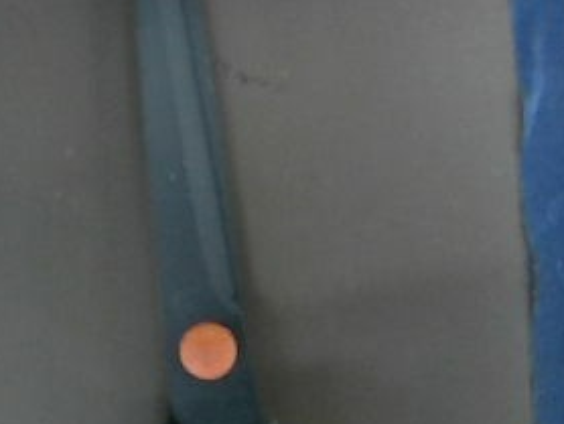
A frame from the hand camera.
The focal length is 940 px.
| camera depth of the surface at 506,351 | 181 mm |
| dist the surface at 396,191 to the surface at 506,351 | 37 mm |
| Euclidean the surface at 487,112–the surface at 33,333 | 93 mm |
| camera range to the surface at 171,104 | 170 mm |
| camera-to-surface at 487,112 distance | 177 mm |
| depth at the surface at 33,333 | 171 mm |
